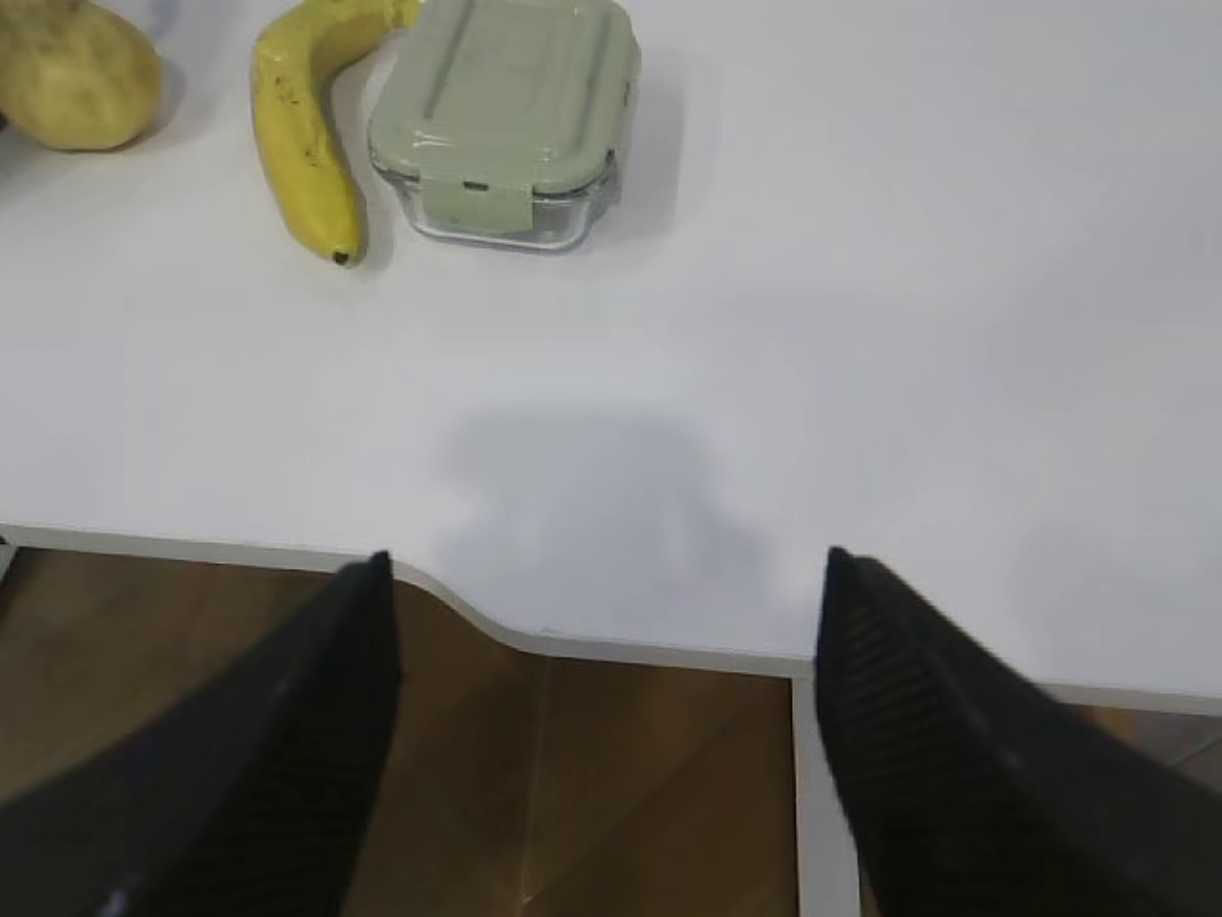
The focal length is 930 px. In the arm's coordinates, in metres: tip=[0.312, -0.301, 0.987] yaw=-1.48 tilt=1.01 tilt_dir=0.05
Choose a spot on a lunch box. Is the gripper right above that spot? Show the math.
Lunch box: pixel (506, 115)
Going straight down, the gripper lands at: (547, 868)
Offset right in the picture ≈ -0.025 m
Offset up in the picture ≈ 0.287 m
Picture right, in the arm's axes = (cos(yaw), sin(yaw)) = (cos(-1.48), sin(-1.48)) = (0.091, -0.996)
Picture up, in the arm's axes = (-sin(yaw), cos(yaw)) = (0.996, 0.091)
Move = offset right × picture right + offset up × picture up = -0.025 × (0.091, -0.996) + 0.287 × (0.996, 0.091) = (0.284, 0.051) m
Goal = tip + move = (0.312, -0.301) + (0.284, 0.051) = (0.596, -0.250) m
Length of the move = √(0.284² + 0.051²) = 0.289 m
Lined up (within 0.02 m)? 0.289 ≥ 0.02, so no
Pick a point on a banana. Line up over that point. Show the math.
Banana: pixel (304, 134)
Going straight down, the gripper lands at: (547, 868)
Offset right in the picture ≈ -0.117 m
Offset up in the picture ≈ 0.301 m
Picture right, in the arm's axes = (cos(yaw), sin(yaw)) = (cos(-1.48), sin(-1.48)) = (0.091, -0.996)
Picture up, in the arm's axes = (-sin(yaw), cos(yaw)) = (0.996, 0.091)
Move = offset right × picture right + offset up × picture up = -0.117 × (0.091, -0.996) + 0.301 × (0.996, 0.091) = (0.289, 0.144) m
Goal = tip + move = (0.312, -0.301) + (0.289, 0.144) = (0.601, -0.157) m
Length of the move = √(0.289² + 0.144²) = 0.323 m
Already lined up (within 0.02 m)? 0.323 ≥ 0.02, so no
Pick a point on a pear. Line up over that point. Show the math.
Pear: pixel (75, 71)
Going straight down, the gripper lands at: (547, 868)
Offset right in the picture ≈ -0.220 m
Offset up in the picture ≈ 0.323 m
Picture right, in the arm's axes = (cos(yaw), sin(yaw)) = (cos(-1.48), sin(-1.48)) = (0.091, -0.996)
Picture up, in the arm's axes = (-sin(yaw), cos(yaw)) = (0.996, 0.091)
Move = offset right × picture right + offset up × picture up = -0.220 × (0.091, -0.996) + 0.323 × (0.996, 0.091) = (0.302, 0.249) m
Goal = tip + move = (0.312, -0.301) + (0.302, 0.249) = (0.614, -0.052) m
Length of the move = √(0.302² + 0.249²) = 0.391 m
Already lined up (within 0.02 m)? 0.391 ≥ 0.02, so no
